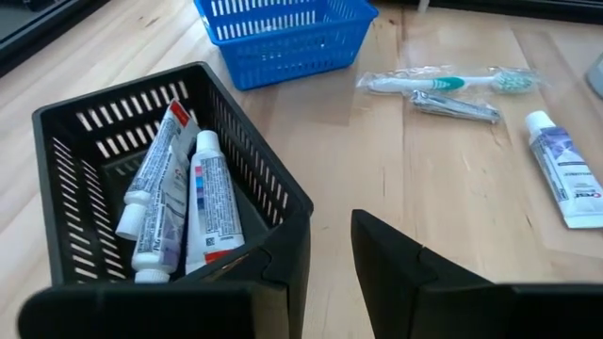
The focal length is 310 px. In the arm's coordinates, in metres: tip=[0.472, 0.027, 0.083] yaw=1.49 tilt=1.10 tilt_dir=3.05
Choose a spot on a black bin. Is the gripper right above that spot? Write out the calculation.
Black bin: pixel (273, 203)
Spot straight below the gripper: (317, 308)
Gap right in the picture ≈ -0.027 m
Gap up in the picture ≈ 0.051 m
Picture right, in the arm's axes = (cos(yaw), sin(yaw)) = (cos(1.49), sin(1.49)) = (0.081, 0.997)
Picture up, in the arm's axes = (-sin(yaw), cos(yaw)) = (-0.997, 0.081)
Move = gap right * picture right + gap up * picture up = -0.027 * (0.081, 0.997) + 0.051 * (-0.997, 0.081) = (-0.053, -0.023) m
Target = tip + move = (0.472, 0.027) + (-0.053, -0.023) = (0.419, 0.004) m
Length of the move = sqrt((-0.053)^2 + (-0.023)^2) = 0.058 m
Lined up (within 0.02 m)? 0.058 >= 0.02, so no
